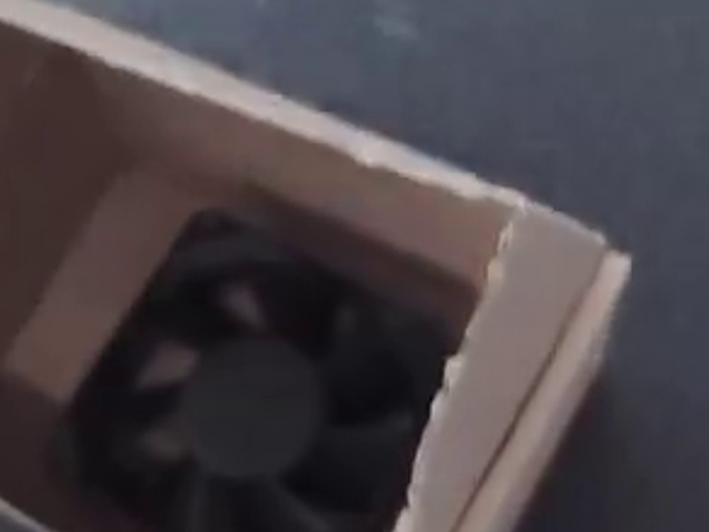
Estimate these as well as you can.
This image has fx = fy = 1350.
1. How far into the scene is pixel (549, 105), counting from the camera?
43.9 cm
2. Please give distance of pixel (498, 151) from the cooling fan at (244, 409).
12.6 cm
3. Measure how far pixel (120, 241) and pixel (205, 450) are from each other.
9.2 cm
